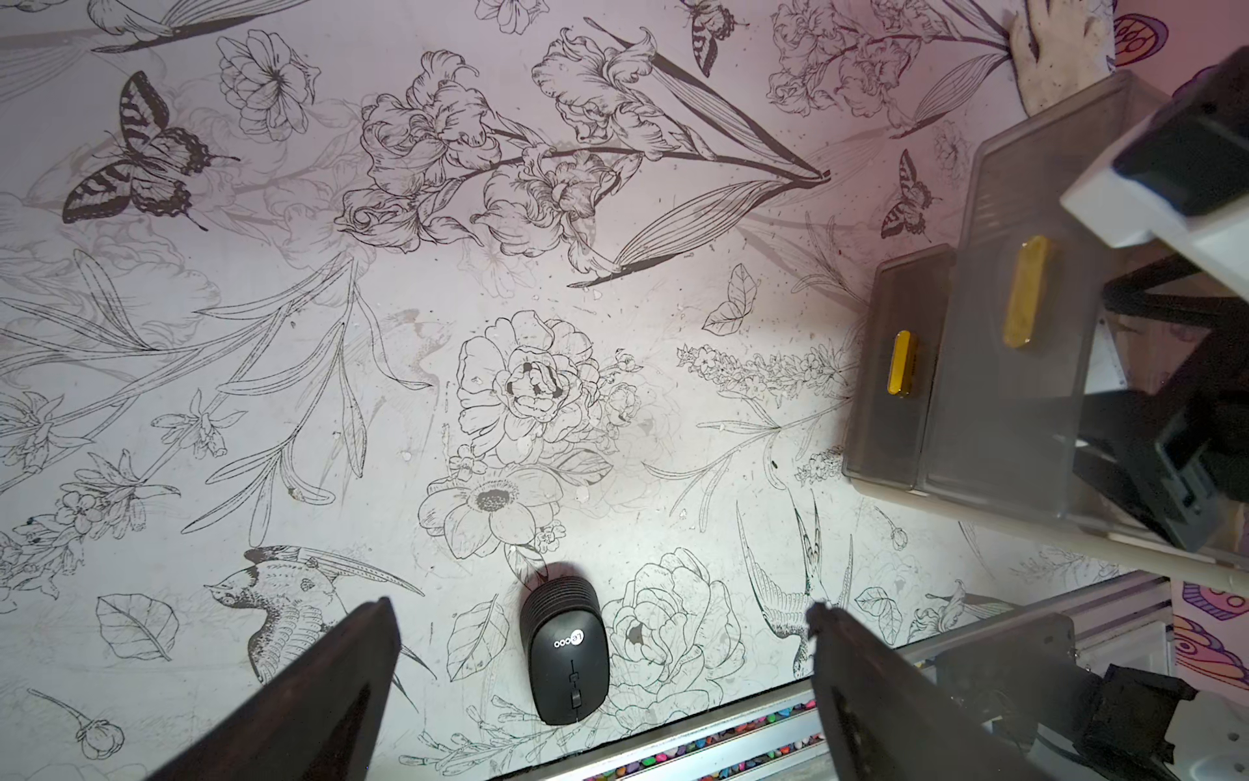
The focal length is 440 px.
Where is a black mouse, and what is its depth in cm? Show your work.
Pixel: (561, 622)
Endpoints: (553, 579), (579, 721)
Apparent size = √((579 − 553)² + (721 − 579)²) = 144 px
Actual size ≈ 9.8 cm
Distance from the camera = focal length × actual size / apparent size = 440 × 9.8 / 144 = 29.9 cm
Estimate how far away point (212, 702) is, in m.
0.26
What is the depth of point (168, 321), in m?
0.26
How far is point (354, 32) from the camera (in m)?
0.29
